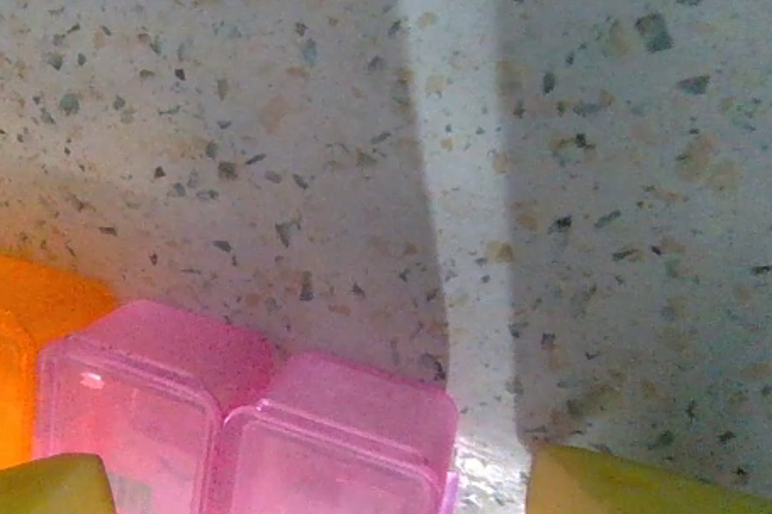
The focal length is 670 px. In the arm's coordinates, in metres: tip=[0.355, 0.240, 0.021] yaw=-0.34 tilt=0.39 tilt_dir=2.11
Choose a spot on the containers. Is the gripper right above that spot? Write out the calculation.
Containers: at (124, 440)
Going straight down, the gripper lands at: (314, 480)
Offset right in the image ~ -0.022 m
Offset up in the image ~ 0.009 m
Image right, in the arm's axes = (cos(yaw), sin(yaw)) = (cos(-0.34), sin(-0.34)) = (0.943, -0.333)
Image up, in the arm's axes = (-sin(yaw), cos(yaw)) = (0.333, 0.943)
Move = offset right * image right + offset up * image up = -0.022 * (0.943, -0.333) + 0.009 * (0.333, 0.943) = (-0.018, 0.016) m
New position = tip + move = (0.355, 0.240) + (-0.018, 0.016) = (0.337, 0.256) m
Distance to move = sqrt((-0.018)**2 + 0.016**2) = 0.024 m
Lined up (within 0.02 m)? 0.024 >= 0.02, so no
